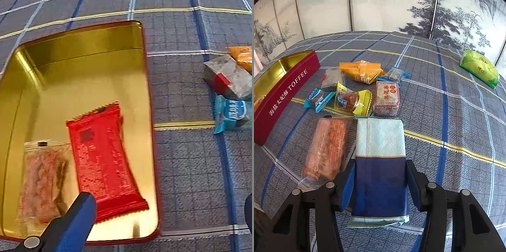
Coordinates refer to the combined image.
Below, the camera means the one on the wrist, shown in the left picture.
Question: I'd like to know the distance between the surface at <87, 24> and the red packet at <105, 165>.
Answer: 9.9 inches.

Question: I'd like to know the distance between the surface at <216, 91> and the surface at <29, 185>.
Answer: 8.7 inches.

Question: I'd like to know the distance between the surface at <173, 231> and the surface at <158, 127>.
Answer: 4.1 inches.

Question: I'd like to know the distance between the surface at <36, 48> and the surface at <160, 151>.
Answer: 8.4 inches.

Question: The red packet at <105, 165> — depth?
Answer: 8.1 inches.

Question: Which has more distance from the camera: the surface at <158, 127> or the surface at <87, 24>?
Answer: The surface at <87, 24>.

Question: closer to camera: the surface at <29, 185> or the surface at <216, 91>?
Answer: The surface at <29, 185>.

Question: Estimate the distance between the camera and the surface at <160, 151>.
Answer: 8.7 inches.

